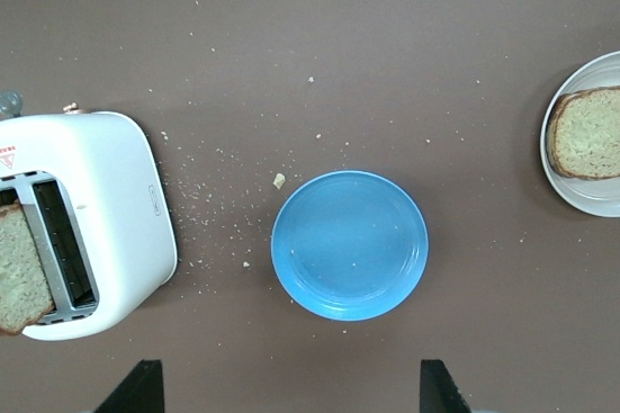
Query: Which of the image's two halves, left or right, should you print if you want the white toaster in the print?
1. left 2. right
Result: 1
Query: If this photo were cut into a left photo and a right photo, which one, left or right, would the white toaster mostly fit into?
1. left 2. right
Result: 1
